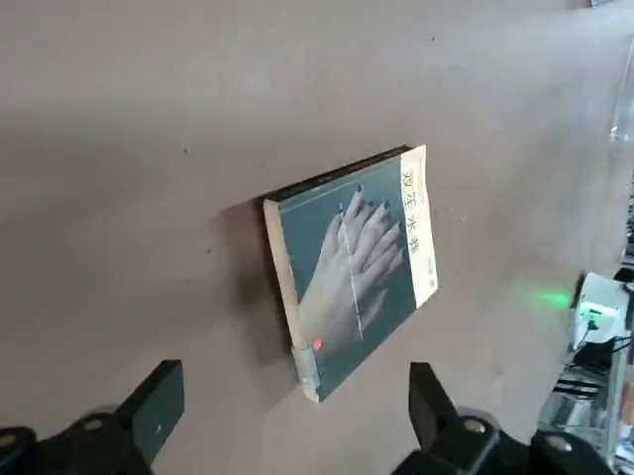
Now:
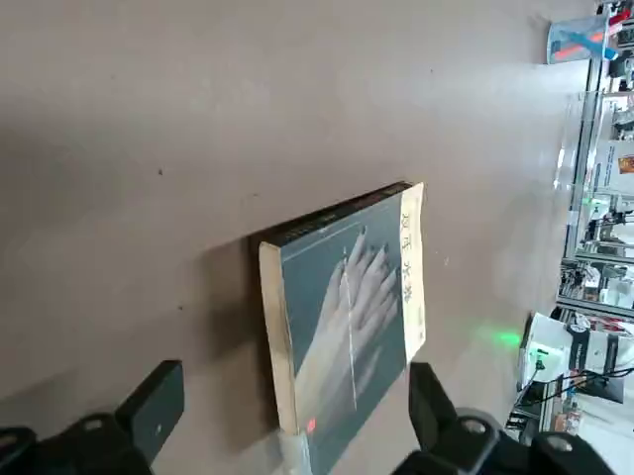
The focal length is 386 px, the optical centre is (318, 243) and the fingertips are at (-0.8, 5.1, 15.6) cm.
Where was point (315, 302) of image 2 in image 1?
[314, 247]
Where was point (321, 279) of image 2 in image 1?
[319, 229]
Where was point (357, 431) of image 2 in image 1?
[365, 357]
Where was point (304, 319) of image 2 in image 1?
[304, 260]
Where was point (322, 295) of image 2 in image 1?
[320, 241]
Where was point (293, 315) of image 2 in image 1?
[293, 255]
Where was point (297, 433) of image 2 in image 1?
[305, 349]
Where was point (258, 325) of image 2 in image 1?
[269, 266]
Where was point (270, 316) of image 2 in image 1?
[277, 258]
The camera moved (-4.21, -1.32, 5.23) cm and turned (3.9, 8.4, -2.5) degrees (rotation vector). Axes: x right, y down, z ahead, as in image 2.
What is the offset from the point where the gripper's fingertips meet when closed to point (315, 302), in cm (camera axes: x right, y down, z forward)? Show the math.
Same point in image 1: (314, 247)
Lens distortion: small
Corrected for the turn = (314, 247) rotated by (-3.9, -8.4, 2.5) degrees = (256, 272)
Parallax in x = 256 - 315 = -59 px
Pixels from centre = 256 - 318 = -62 px
Depth = (focal length * move right - pixels from centre * move ahead) / parallax = (386 * (-4.21) - (-62) * 5.23) / (-59) = (-1625.06 - (-324.26)) / (-59) = -1300.8 / (-59) = 22.0 cm
Right of the camera = (x - centre x) * depth / focal length = (315 - 318) * 22.0 / 386 = -0.2 cm
Down from the camera = (y - centre y) * depth / focal length = (302 - 243) * 22.0 / 386 = 3.4 cm
From the fingertips = (right, down, depth) - fingertips = (-0.2, 3.4, 22.0) - (-0.8, 5.1, 15.6) = (0.6, -1.7, 6.4) cm
Is that point where the fingertips would close? no
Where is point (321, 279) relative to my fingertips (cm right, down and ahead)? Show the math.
Same point in image 1: (319, 229)
Lens distortion: small
Corrected for the turn = (319, 229) rotated by (-3.9, -8.4, 2.5) degrees = (262, 254)
Parallax in x = 262 - 321 = -59 px
Pixels from centre = 262 - 318 = -56 px
Depth = (focal length * move right - pixels from centre * move ahead) / parallax = (386 * (-4.21) - (-56) * 5.23) / (-59) = (-1625.06 - (-292.88)) / (-59) = -1332.18 / (-59) = 22.6 cm
Right of the camera = (x - centre x) * depth / focal length = (321 - 318) * 22.6 / 386 = 0.2 cm
Down from the camera = (y - centre y) * depth / focal length = (279 - 243) * 22.6 / 386 = 2.1 cm
From the fingertips = (right, down, depth) - fingertips = (0.2, 2.1, 22.6) - (-0.8, 5.1, 15.6) = (1.0, -3.0, 7.0) cm
Is that point where the fingertips would close? no
